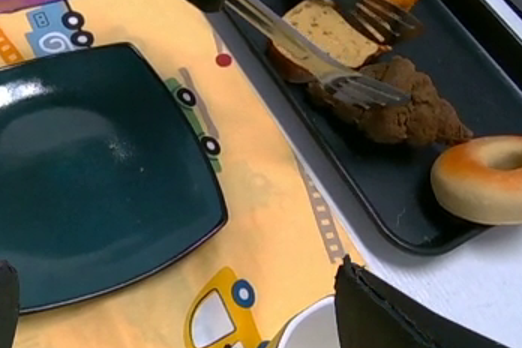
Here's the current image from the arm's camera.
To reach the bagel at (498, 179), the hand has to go right.
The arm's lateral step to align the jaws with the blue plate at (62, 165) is 8.9 centimeters left.
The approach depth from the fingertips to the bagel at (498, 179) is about 19.2 centimeters.
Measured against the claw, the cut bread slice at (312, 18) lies right.
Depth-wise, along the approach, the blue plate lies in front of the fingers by 19.2 centimeters.
